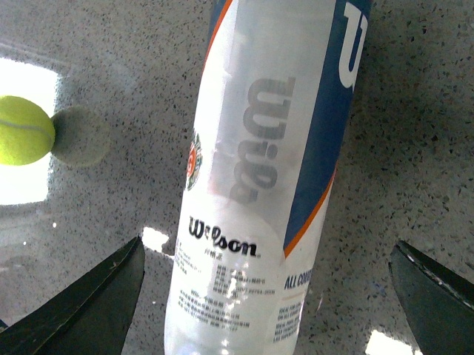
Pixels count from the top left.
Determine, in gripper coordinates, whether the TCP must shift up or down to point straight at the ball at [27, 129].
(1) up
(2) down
(2)
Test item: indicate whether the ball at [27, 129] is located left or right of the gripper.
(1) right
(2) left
(2)
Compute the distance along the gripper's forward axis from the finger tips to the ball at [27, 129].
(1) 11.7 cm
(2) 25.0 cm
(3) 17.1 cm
(3)
